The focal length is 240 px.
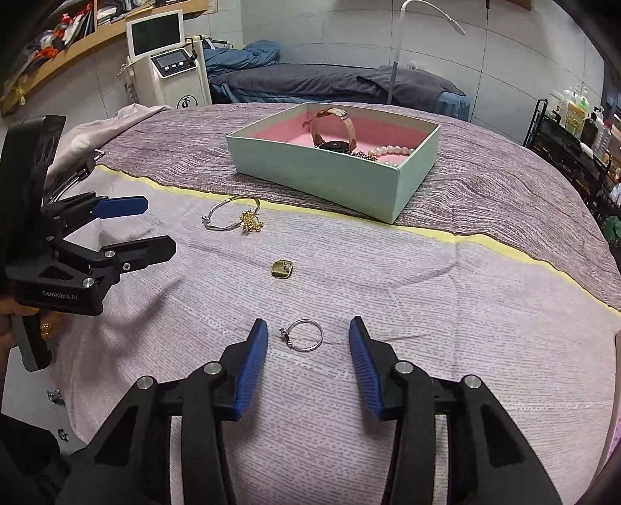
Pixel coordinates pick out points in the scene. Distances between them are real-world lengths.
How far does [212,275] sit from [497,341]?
188 mm

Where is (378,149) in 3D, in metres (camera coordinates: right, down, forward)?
(0.080, -0.132, 0.250)

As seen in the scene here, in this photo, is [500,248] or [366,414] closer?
[366,414]

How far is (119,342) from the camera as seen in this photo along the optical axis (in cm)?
12.2

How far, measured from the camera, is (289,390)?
10.2 centimetres

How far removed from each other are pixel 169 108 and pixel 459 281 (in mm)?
982

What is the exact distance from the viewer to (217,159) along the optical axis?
0.303 m

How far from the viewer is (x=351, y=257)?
0.156m

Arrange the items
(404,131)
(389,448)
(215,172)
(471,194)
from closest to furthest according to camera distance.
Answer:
(389,448) → (471,194) → (404,131) → (215,172)

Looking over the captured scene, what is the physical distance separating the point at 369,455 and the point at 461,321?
0.086m

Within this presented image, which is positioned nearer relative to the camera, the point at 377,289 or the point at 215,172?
the point at 377,289

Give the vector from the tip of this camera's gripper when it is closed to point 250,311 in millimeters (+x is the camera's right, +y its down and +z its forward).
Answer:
(-36, -7, 7)

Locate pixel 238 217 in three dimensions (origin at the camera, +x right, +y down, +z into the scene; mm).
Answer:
(-63, -39, 201)

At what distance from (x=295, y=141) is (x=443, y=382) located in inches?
12.72

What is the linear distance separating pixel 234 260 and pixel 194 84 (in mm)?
1325

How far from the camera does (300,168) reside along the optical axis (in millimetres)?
195

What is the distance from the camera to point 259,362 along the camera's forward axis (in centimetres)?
9.7

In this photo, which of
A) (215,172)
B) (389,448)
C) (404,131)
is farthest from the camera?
(215,172)

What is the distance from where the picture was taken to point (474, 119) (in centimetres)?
92.6

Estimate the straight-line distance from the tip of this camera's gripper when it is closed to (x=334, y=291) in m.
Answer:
0.025

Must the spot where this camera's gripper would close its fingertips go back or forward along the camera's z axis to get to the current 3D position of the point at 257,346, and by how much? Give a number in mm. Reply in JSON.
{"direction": "back", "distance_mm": 31}

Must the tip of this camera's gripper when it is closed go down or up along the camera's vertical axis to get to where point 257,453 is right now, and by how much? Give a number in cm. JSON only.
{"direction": "down", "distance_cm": 5.1}

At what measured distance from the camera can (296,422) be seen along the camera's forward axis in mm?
91

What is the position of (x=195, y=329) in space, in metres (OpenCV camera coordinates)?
(-0.070, 0.042, 0.130)

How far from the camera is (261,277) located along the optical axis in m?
0.153

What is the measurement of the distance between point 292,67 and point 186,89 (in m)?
0.756

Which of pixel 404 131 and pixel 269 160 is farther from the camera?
pixel 404 131
